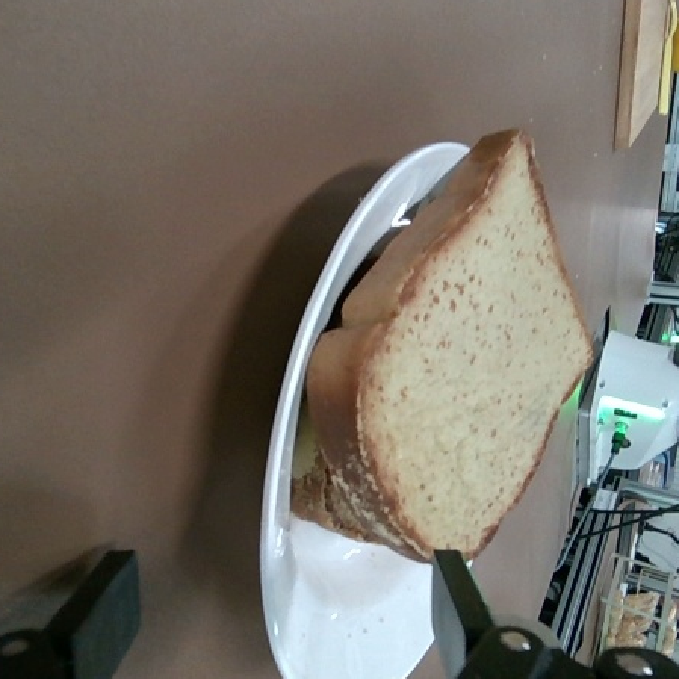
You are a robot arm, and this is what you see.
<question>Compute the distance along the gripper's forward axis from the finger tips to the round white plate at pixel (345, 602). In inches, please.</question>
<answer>Roughly 2.5 in ahead of the tips.</answer>
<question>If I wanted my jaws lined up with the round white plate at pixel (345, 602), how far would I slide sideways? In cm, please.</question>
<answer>Roughly 1.9 cm to the right for the round white plate at pixel (345, 602).</answer>
